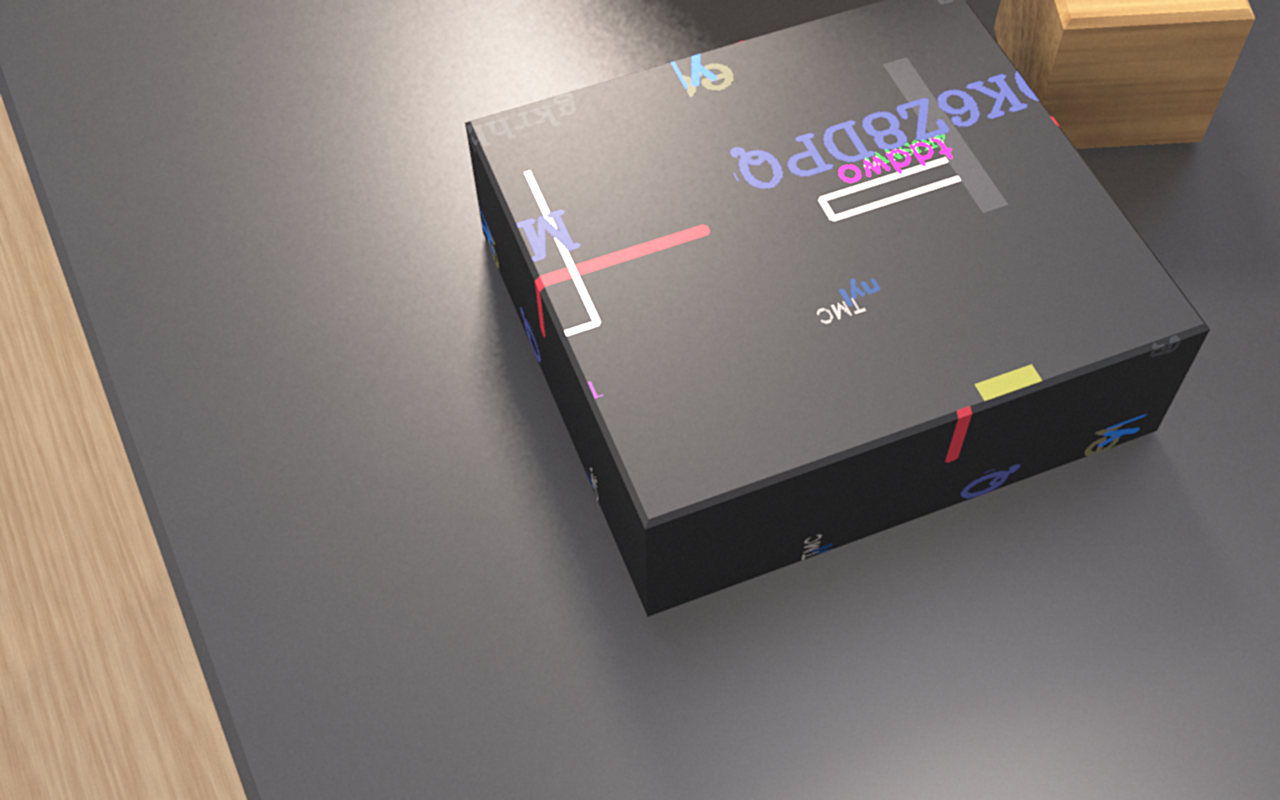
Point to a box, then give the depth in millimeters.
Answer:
(821, 289), 211 millimeters

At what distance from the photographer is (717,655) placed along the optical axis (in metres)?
0.211

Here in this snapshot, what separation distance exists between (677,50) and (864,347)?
95 millimetres

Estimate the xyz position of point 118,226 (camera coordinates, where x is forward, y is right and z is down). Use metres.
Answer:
(0.256, -0.090, -0.030)

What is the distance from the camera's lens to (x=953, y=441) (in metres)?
0.205

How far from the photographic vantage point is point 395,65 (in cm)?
27.6

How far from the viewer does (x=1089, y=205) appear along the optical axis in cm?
21.8

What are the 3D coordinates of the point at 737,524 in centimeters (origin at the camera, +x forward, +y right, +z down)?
(20.0, 1.3, 1.7)

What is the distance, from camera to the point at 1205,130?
0.259m

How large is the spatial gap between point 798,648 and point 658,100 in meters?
0.086

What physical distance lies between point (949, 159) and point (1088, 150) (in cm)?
5.1

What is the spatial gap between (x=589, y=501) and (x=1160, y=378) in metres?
0.085

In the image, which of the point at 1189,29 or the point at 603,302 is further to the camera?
the point at 1189,29

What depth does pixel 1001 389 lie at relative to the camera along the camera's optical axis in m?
0.201

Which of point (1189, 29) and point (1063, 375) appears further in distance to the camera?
point (1189, 29)

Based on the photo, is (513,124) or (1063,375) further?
(513,124)

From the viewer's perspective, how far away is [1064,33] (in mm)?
237

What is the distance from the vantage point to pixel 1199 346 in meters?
0.210
